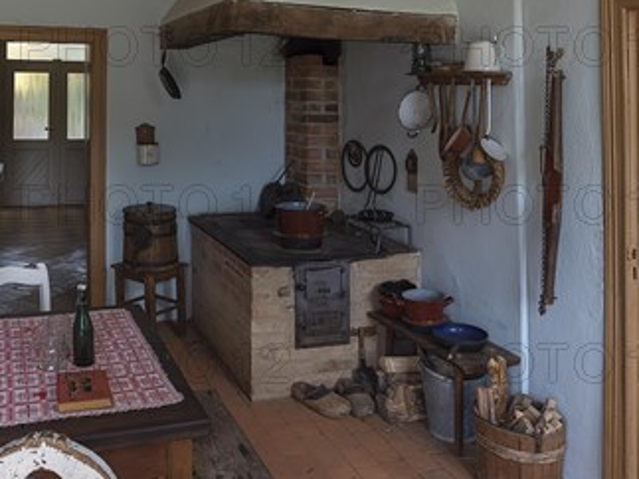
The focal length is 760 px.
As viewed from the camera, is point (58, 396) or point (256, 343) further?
point (256, 343)

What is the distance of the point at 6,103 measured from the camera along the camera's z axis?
1062 cm

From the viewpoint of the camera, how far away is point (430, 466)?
3.30 meters

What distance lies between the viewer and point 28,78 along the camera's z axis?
1061cm

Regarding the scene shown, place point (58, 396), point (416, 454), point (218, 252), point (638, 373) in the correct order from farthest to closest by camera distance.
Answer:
point (218, 252)
point (416, 454)
point (638, 373)
point (58, 396)

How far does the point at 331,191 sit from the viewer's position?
17.0 feet

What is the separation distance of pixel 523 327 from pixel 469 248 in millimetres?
523

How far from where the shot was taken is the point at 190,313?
206 inches

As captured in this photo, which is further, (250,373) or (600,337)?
(250,373)

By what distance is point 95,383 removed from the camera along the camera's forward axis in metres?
2.00

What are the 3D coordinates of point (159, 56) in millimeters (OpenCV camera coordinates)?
(-1076, -1228, 5030)

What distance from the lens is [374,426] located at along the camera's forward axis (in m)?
3.70

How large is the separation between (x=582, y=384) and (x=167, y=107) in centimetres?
321

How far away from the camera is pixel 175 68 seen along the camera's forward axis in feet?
16.7

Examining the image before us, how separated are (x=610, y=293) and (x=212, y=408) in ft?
4.88

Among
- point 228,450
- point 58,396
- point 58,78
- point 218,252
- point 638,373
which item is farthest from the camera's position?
point 58,78

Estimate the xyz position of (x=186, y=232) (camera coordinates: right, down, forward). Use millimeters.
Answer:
(-923, -48, 5210)

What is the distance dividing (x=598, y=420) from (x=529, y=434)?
0.26 meters

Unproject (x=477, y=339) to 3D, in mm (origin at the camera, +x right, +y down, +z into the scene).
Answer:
(703, 454, 3558)

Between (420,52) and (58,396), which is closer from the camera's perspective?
(58,396)

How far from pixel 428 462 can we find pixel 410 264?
3.85ft

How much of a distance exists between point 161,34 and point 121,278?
156cm

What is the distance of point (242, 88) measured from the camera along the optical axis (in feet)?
17.4
